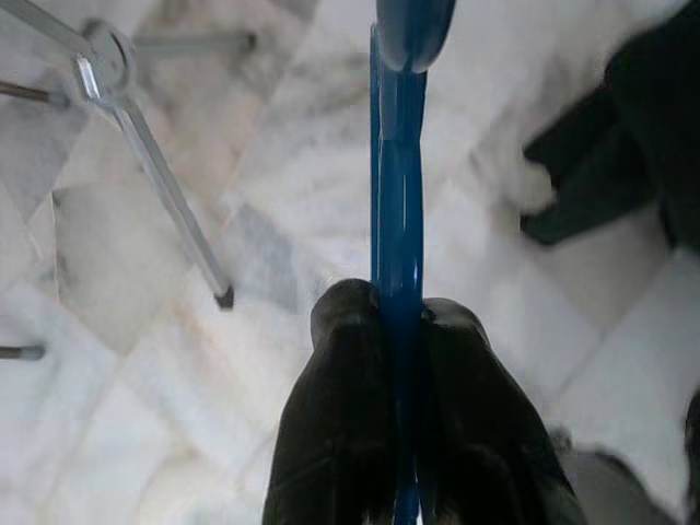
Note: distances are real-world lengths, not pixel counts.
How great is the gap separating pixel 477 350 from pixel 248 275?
66.6cm

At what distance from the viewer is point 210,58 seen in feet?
2.559

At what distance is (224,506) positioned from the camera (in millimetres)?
685

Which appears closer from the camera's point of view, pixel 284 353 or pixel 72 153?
pixel 284 353

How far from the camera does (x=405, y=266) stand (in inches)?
3.17

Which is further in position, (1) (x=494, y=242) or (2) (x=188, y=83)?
(2) (x=188, y=83)

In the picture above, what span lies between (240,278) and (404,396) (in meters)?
0.661

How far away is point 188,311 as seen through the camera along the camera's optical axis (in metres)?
0.724

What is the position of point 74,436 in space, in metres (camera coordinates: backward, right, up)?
(-0.755, -0.478, -0.291)

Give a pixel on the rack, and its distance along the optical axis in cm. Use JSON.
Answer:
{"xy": [164, 191], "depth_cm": 54.3}

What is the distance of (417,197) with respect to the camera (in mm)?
82

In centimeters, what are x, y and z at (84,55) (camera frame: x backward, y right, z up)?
(-41.2, -25.4, 20.0)

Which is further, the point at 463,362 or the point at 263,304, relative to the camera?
the point at 263,304

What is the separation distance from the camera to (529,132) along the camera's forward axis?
65.4 cm

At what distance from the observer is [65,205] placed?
80.3 cm

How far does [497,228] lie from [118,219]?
2.098ft

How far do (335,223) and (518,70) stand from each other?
36.6 cm

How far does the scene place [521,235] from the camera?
0.641 meters
